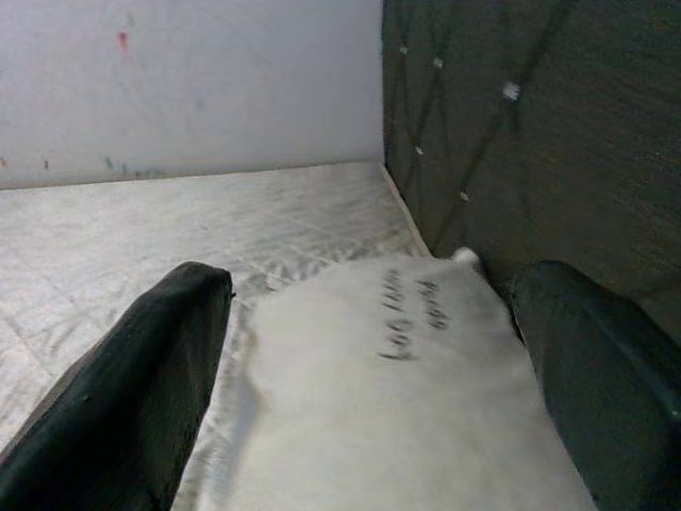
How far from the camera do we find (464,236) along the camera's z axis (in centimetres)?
62.4

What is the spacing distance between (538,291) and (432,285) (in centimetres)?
38.5

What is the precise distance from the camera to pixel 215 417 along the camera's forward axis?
535 millimetres

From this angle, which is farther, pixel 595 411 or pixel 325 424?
pixel 325 424

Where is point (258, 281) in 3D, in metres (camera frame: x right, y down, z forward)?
(-0.154, 0.055, 0.785)

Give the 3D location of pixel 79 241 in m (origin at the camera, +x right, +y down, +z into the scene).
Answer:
(-0.588, -0.023, 0.960)

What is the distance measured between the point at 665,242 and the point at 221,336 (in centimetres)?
28.6

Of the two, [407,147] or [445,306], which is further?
[407,147]

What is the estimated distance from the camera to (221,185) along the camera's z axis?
118.9cm

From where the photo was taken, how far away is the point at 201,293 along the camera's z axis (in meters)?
0.084

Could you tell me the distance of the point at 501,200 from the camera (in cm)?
49.4

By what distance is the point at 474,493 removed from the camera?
0.275 meters

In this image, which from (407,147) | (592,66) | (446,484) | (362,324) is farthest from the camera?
(407,147)

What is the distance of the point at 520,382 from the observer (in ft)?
1.189

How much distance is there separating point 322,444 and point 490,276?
31.9cm

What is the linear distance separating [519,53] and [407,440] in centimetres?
37.2

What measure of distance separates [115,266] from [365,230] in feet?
1.677

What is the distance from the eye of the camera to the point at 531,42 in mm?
403

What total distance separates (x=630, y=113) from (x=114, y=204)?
1.152 meters

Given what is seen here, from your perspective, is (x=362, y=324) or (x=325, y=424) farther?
(x=362, y=324)

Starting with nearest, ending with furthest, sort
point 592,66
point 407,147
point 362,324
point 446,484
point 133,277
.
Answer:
point 446,484, point 592,66, point 362,324, point 133,277, point 407,147

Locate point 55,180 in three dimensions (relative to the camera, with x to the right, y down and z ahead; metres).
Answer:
(-0.857, -0.212, 1.284)

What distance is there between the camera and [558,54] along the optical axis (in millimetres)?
364
